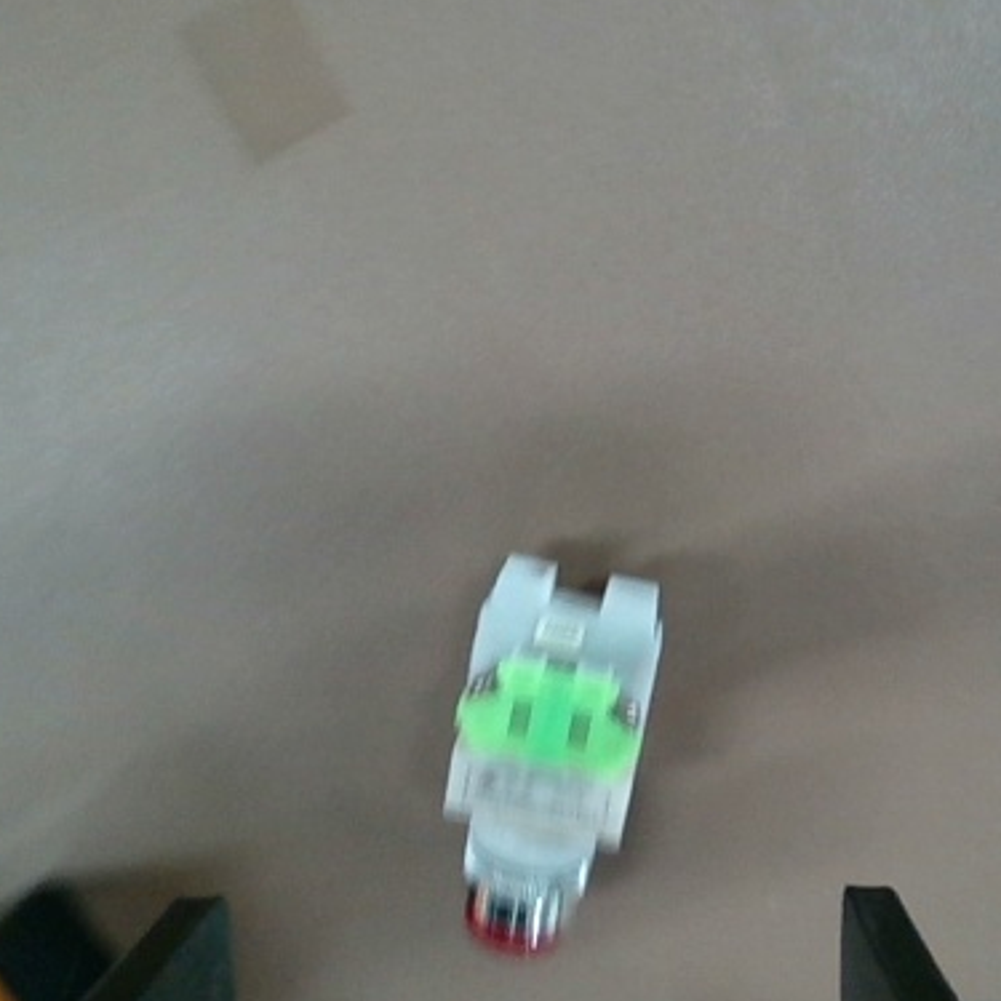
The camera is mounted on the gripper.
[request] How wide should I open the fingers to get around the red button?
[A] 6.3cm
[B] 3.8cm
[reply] B
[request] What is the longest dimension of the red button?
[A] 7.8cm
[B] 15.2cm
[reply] A
